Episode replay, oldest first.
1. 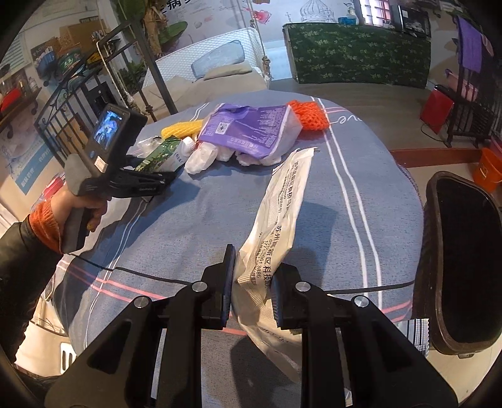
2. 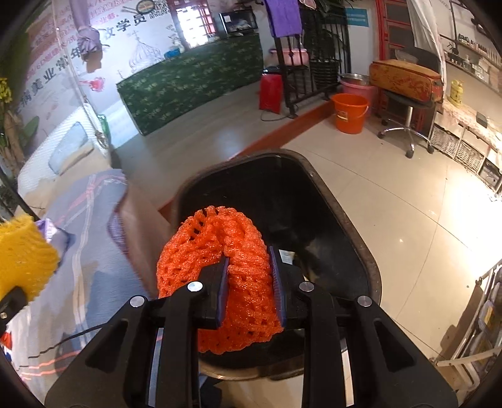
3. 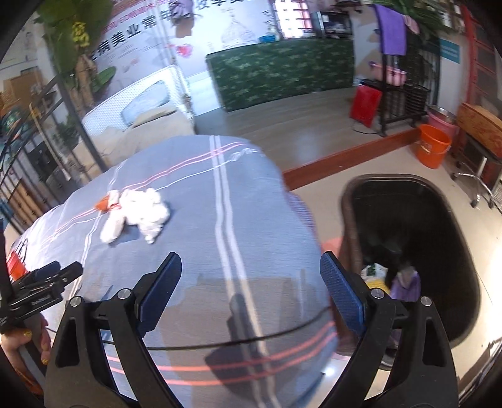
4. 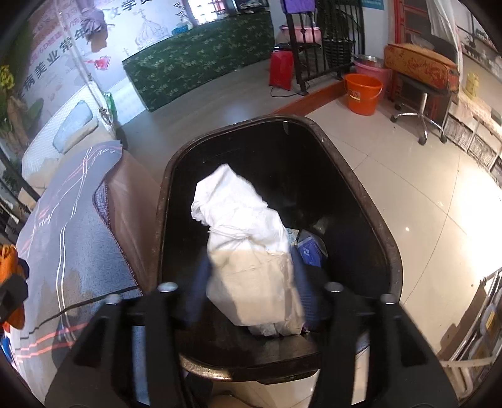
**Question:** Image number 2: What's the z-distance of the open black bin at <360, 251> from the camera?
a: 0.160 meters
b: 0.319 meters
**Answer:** a

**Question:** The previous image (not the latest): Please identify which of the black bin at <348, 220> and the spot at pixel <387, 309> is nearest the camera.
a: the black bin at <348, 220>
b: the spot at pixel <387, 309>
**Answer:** b

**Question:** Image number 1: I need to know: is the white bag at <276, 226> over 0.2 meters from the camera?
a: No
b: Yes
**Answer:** a

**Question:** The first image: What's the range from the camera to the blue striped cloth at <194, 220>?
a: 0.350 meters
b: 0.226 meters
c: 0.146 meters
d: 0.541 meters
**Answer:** b

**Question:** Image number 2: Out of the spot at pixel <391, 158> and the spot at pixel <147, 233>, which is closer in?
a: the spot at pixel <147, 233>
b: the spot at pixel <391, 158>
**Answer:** a

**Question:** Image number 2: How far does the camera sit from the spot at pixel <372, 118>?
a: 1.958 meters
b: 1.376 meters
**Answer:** b

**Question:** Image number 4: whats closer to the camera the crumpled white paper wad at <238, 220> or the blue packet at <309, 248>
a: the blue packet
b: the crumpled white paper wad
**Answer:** b

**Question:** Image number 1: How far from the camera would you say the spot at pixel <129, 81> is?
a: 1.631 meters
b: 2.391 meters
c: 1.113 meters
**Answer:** a

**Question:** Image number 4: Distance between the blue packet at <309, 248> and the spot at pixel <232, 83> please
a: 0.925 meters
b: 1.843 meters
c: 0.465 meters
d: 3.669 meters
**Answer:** b

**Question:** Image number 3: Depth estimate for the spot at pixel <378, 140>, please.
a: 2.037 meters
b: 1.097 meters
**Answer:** b

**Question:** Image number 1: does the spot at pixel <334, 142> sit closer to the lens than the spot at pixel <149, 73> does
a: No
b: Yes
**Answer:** b

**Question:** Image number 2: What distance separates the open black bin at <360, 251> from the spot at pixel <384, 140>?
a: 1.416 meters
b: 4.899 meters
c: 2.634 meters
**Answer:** a

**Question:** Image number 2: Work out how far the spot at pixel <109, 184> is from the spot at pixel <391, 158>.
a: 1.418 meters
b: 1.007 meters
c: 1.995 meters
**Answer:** a

